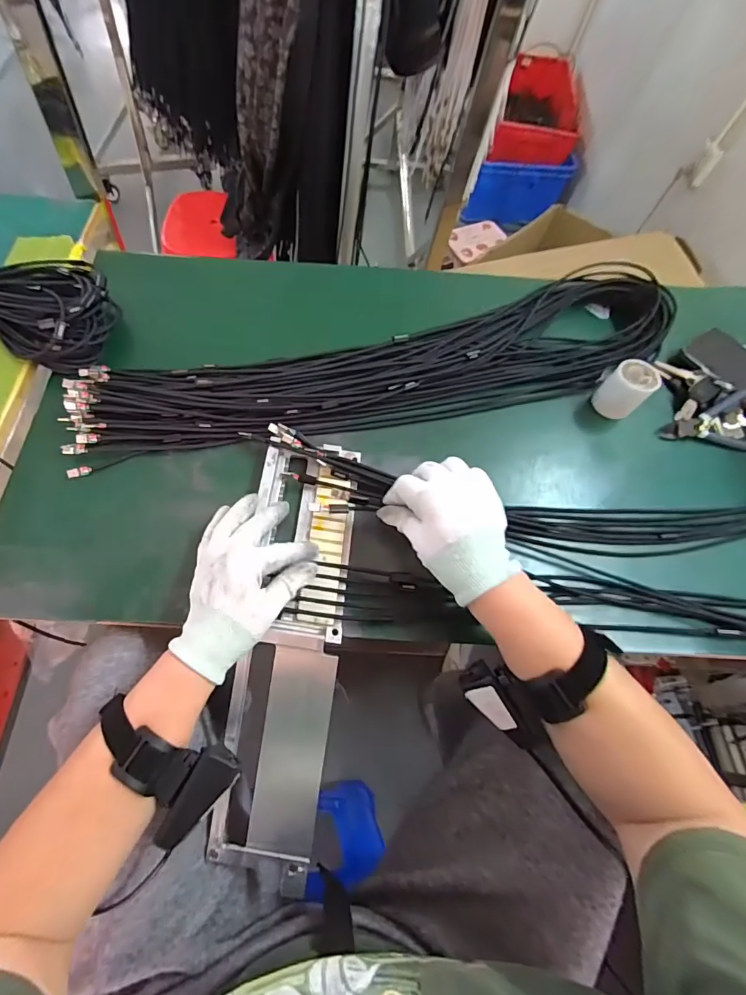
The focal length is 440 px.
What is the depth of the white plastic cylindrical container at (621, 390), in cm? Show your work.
Edges: (597, 414), (652, 364)
True size ~ 8.6 cm
Size in the image = sqrt((652 - 597)**2 + (414 - 364)**2) = 74 px
Depth = focal length * true size / size in the image = 440 * 8.6 / 74 = 51.1 cm
